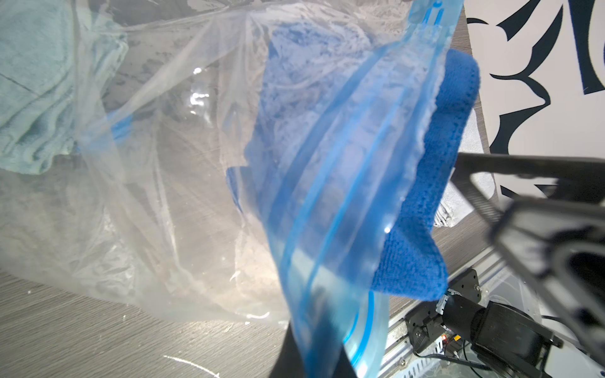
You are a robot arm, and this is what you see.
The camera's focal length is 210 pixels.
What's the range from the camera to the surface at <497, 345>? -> Around 30 centimetres.
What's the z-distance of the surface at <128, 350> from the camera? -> Around 24 centimetres.
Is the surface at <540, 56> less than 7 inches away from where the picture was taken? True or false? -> False.
